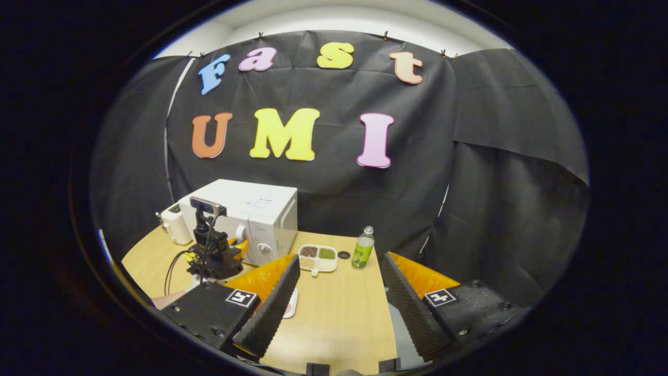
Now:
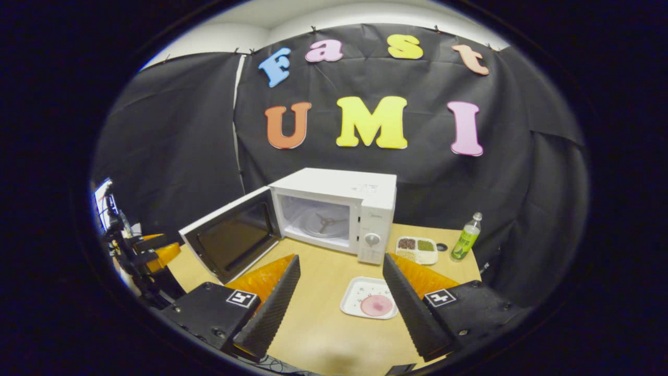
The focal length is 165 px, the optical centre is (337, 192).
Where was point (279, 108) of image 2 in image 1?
[205, 117]
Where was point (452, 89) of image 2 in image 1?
[370, 100]
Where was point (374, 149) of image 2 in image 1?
[284, 160]
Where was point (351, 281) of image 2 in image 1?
hidden
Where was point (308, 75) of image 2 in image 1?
[235, 85]
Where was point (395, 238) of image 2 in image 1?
[298, 246]
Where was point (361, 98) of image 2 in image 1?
[277, 110]
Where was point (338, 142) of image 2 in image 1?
[251, 153]
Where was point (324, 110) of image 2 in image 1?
[242, 121]
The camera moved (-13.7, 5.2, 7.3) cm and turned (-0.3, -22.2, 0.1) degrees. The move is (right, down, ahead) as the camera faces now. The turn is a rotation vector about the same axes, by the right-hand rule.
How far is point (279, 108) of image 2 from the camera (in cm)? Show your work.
In image 1: (205, 117)
Lens distortion: too large to triangulate
Depth: about 78.6 cm
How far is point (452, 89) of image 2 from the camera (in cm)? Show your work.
In image 1: (370, 100)
Lens distortion: too large to triangulate
Depth: about 49.5 cm
